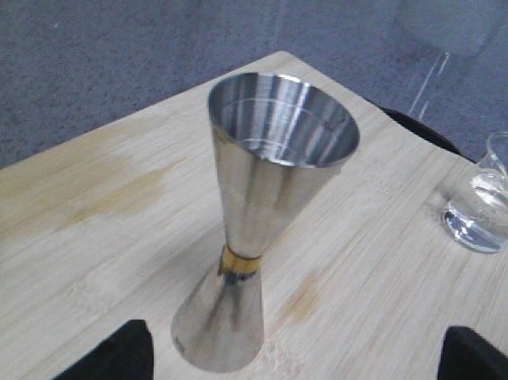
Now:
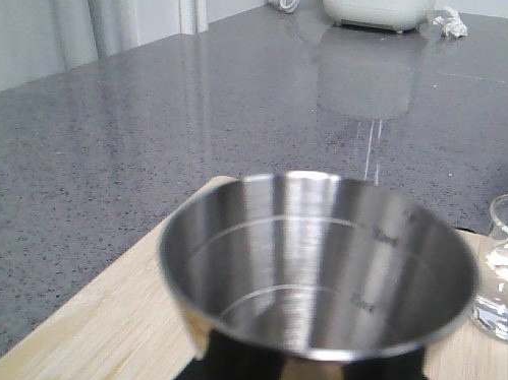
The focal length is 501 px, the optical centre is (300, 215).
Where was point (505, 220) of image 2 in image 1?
[497, 154]
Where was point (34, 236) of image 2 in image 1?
[123, 53]
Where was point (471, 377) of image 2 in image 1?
[424, 256]
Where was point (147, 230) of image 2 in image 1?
[212, 77]
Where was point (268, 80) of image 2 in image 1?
out of view
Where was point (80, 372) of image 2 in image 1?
[147, 158]
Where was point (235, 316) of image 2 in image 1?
moved
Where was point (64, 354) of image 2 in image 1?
[137, 142]
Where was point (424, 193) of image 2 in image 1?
[452, 124]
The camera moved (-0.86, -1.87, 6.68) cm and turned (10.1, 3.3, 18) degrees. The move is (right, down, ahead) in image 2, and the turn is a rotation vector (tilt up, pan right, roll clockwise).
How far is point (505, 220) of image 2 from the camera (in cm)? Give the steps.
Match in image 1: (497, 154)
Lens distortion: small
Without the rotation = (497, 154) rotated by (-10.1, -3.3, -18) degrees = (448, 190)
Disparity in x = 448 − 505 = -57 px
Pixels from centre = 448 − 300 = 148 px
Depth = (focal length × move right − pixels from centre × move ahead) / disparity = (501 × (-0.86) − 148 × 6.68) / (-57) = (-430.86 − 988.64) / (-57) = -1419.5 / (-57) = 24.9 cm
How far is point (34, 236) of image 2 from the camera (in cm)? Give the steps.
Match in image 1: (123, 53)
Lens distortion: small
Without the rotation = (123, 53) rotated by (-10.1, -3.3, -18) degrees = (68, 208)
Disparity in x = 68 − 34 = 34 px
Pixels from centre = 68 − 300 = -232 px
Depth = (focal length × move right − pixels from centre × move ahead) / disparity = (501 × (-0.86) − (-232) × 6.68) / 34 = (-430.86 − (-1549.76)) / 34 = 1118.9 / 34 = 32.9 cm
